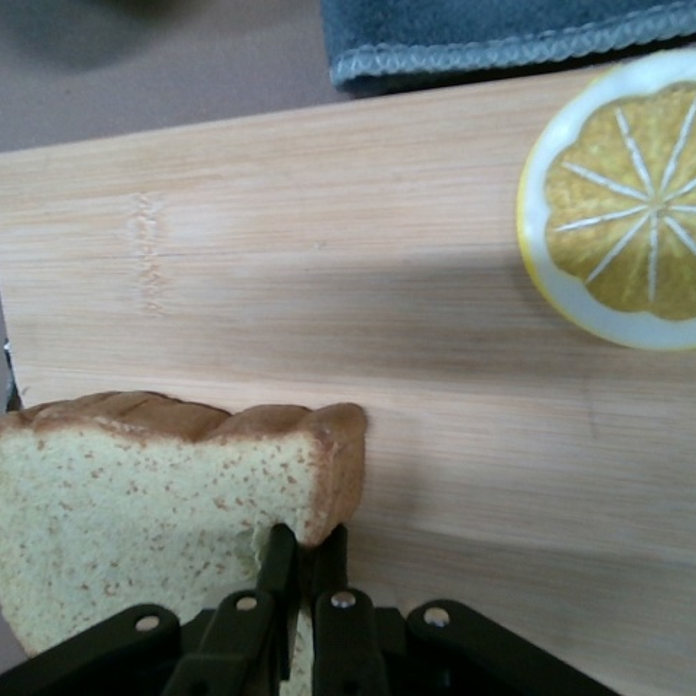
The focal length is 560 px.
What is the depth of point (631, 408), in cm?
12.6
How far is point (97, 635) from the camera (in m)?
0.10
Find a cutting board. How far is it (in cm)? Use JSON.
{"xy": [580, 486], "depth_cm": 13.4}
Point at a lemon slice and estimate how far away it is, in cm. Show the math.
Position in the image: (664, 221)
Edges: (662, 52), (662, 348)
Size in the image = 348 − 52 = 296 px
True size ≈ 5.8 cm
Distance = focal length × true size / size in the image = 560 × 5.8 / 296 = 11.0 cm
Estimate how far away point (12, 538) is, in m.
0.19
